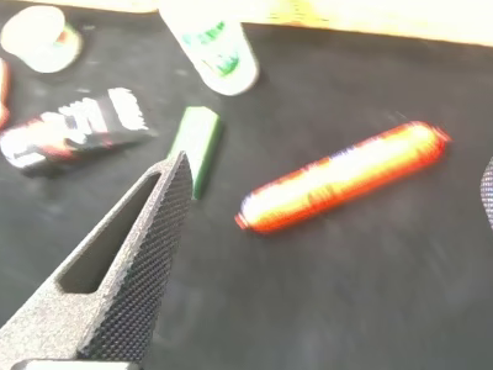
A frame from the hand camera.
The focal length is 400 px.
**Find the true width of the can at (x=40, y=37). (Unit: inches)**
3.2 inches

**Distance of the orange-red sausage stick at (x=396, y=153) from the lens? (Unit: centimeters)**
31.3 centimeters

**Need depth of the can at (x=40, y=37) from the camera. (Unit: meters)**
0.434 meters

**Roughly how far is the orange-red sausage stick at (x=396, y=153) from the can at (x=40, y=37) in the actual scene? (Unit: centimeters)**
40.6 centimeters

